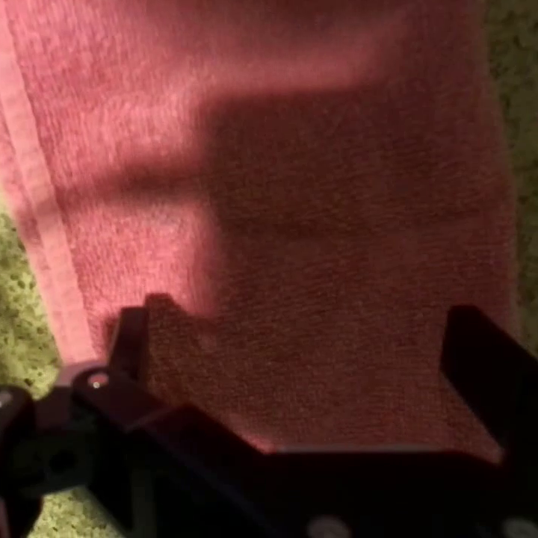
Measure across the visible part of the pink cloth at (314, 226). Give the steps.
True span ≈ 15.7 cm
Endpoints: (16, 226), (513, 226)
Span in pixels = 513 - 16 = 497 px
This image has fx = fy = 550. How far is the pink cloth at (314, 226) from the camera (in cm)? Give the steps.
Depth = focal length * true span / span in pixels = 550 * 15.7 / 497 = 17.4 cm
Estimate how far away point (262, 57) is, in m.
0.160
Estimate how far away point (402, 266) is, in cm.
17.2
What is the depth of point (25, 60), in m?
0.163
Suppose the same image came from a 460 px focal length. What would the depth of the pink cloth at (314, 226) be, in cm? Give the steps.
Depth = focal length * true span / span in pixels = 460 * 15.7 / 497 = 14.5 cm
